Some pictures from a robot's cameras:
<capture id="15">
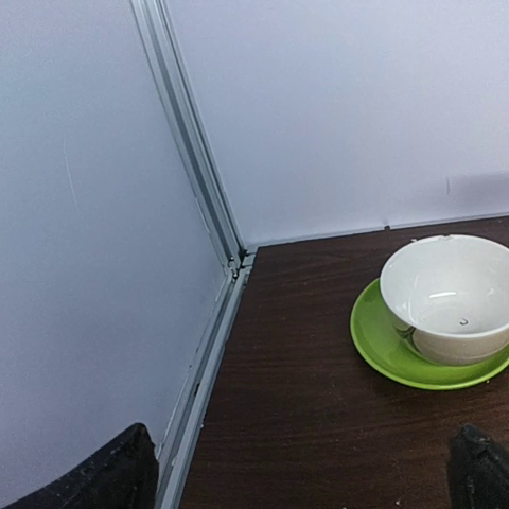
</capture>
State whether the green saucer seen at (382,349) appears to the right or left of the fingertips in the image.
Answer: Right
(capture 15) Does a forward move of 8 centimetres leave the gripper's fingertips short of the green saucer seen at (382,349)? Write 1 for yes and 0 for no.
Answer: 1
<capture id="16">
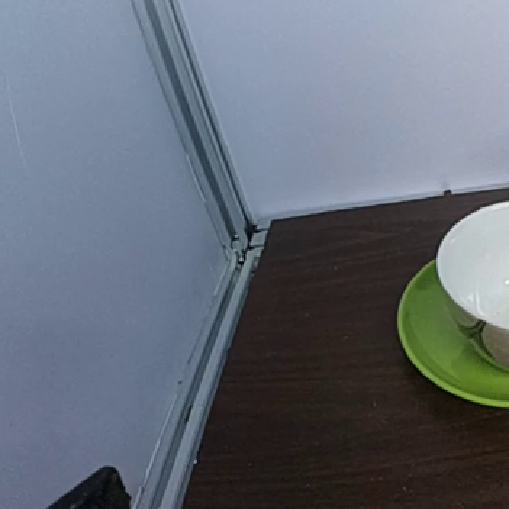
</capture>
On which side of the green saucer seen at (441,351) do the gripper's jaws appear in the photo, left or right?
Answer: Left
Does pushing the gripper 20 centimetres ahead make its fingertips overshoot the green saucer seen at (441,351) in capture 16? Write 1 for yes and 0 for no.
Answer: 1
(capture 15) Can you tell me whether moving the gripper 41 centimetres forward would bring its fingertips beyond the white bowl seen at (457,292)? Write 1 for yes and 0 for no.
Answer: 1
